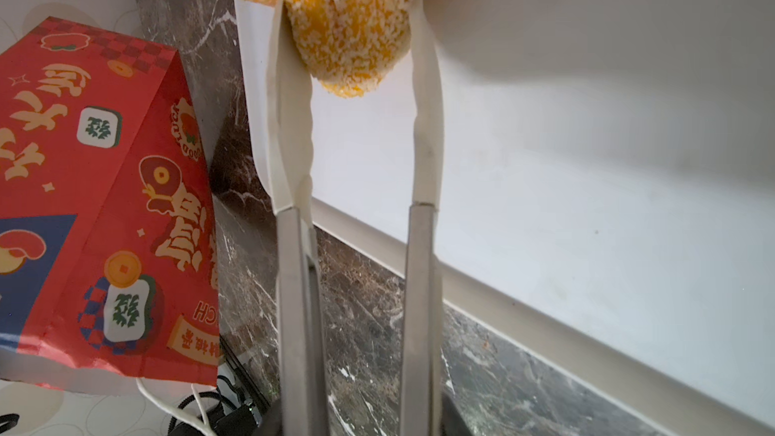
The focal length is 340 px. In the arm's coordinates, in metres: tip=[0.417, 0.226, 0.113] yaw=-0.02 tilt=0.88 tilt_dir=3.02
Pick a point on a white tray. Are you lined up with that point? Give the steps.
White tray: at (611, 185)
Spot straight below the gripper: (520, 288)
Offset right in the picture ≈ 0.024 m
Offset up in the picture ≈ 0.050 m
Picture right, in the arm's axes = (cos(yaw), sin(yaw)) = (cos(-0.02), sin(-0.02)) = (1.000, -0.020)
Picture up, in the arm's axes = (-sin(yaw), cos(yaw)) = (0.020, 1.000)
Move = offset right × picture right + offset up × picture up = 0.024 × (1.000, -0.020) + 0.050 × (0.020, 1.000) = (0.025, 0.050) m
Target = tip + move = (0.417, 0.226) + (0.025, 0.050) = (0.442, 0.276) m
Distance to move = √(0.025² + 0.050²) = 0.056 m
Lined up (within 0.02 m)? 0.056 ≥ 0.02, so no
